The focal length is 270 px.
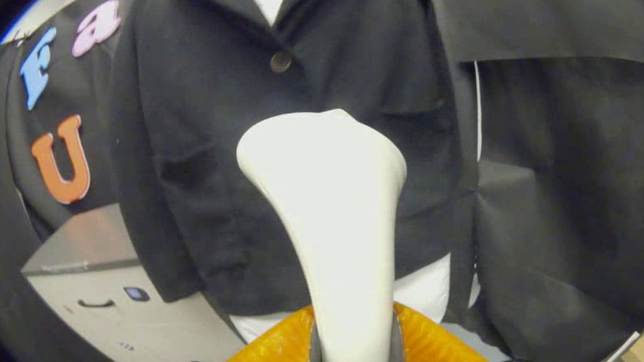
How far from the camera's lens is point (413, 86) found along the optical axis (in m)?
0.283

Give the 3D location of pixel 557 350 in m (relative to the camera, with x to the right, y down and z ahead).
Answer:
(0.889, 0.761, 0.513)

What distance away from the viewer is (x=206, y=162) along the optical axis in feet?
0.848

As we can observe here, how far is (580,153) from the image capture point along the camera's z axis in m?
0.465

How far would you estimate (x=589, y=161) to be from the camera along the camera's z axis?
0.441 m

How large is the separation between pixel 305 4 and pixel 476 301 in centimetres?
136.6

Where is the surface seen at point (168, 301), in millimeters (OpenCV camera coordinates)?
(-217, 178, 288)

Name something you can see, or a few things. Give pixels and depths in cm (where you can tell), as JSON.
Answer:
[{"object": "white garment steamer", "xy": [335, 227], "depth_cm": 12.3}, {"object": "hanging black jacket", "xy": [209, 143], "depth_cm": 25.5}, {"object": "cabinet", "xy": [108, 285]}]

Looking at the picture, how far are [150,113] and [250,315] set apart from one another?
0.940 feet

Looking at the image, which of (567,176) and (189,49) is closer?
(189,49)

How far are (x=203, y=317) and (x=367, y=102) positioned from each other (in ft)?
1.359

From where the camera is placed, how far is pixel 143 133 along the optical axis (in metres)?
0.251

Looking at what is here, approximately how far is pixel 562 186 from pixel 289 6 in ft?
2.697

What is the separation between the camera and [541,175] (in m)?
0.614

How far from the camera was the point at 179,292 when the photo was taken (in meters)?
0.291

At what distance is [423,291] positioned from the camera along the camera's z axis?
337mm

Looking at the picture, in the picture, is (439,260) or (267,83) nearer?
(267,83)
